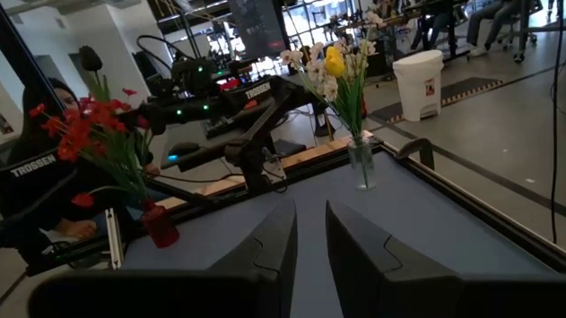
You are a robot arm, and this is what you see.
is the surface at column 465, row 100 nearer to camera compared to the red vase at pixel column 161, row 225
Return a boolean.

false

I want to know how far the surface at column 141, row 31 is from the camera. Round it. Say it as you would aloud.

five hundred five centimetres

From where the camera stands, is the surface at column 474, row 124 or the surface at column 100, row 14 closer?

the surface at column 474, row 124

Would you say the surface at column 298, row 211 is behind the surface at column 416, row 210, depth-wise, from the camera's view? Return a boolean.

true

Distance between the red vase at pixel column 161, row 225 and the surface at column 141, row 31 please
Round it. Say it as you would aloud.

five hundred forty-two centimetres

